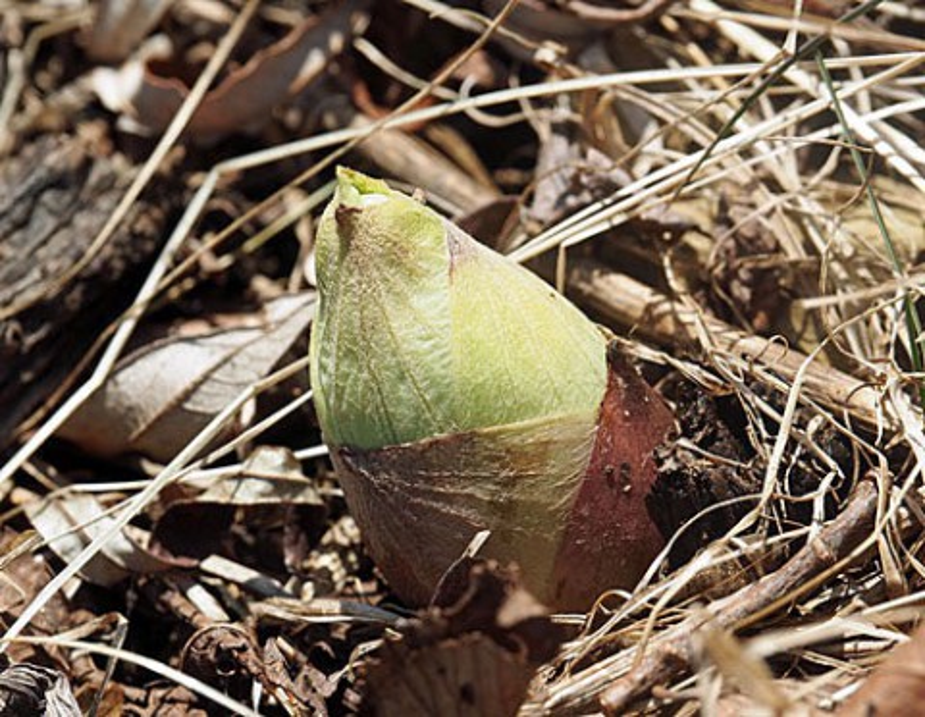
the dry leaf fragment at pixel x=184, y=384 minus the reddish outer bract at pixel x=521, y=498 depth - 0.05 m
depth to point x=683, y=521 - 0.19 m
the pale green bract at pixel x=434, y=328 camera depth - 0.17 m
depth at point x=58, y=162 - 0.24 m
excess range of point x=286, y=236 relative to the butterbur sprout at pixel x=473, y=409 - 0.08 m
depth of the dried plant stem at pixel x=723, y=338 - 0.21 m
